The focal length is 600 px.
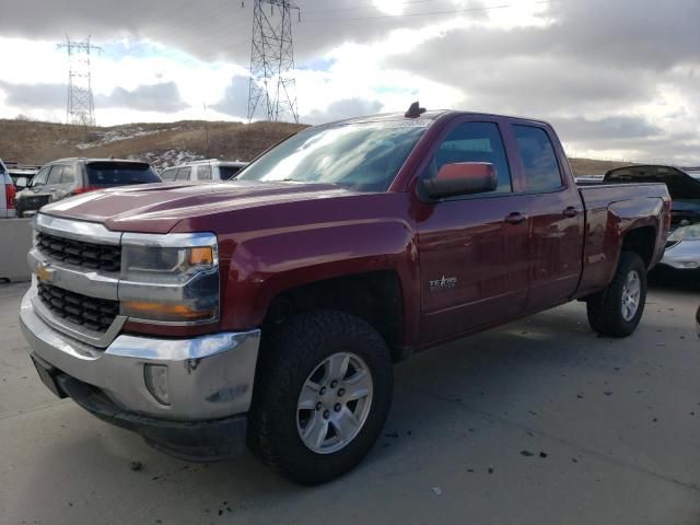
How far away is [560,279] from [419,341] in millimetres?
1626

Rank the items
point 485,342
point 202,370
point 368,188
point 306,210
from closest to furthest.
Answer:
1. point 202,370
2. point 306,210
3. point 368,188
4. point 485,342

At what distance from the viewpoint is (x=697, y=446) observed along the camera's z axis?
3445 millimetres

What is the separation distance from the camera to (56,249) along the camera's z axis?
3.02 meters

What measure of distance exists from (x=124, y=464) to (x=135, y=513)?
1.64 ft

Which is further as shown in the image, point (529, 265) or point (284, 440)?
point (529, 265)

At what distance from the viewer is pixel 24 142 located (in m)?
56.4

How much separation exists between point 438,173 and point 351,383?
49.4 inches

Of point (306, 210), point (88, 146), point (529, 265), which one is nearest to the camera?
point (306, 210)

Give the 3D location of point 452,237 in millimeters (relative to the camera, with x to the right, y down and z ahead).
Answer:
(596, -144, 3500)

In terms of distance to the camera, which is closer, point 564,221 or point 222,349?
point 222,349

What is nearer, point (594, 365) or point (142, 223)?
point (142, 223)

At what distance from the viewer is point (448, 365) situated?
488cm

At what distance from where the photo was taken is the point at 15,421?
371 centimetres

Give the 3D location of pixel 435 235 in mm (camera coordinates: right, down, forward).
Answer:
(487, -152, 3402)

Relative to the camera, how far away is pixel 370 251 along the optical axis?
3041 millimetres

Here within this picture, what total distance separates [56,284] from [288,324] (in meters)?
1.15

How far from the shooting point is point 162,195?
2994 mm

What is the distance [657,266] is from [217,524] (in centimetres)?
712

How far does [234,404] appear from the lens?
2561 millimetres

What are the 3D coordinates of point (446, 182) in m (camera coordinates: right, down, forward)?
(0.53, -0.44, 3.28)

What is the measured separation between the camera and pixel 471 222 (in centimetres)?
365

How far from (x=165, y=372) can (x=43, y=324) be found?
108cm
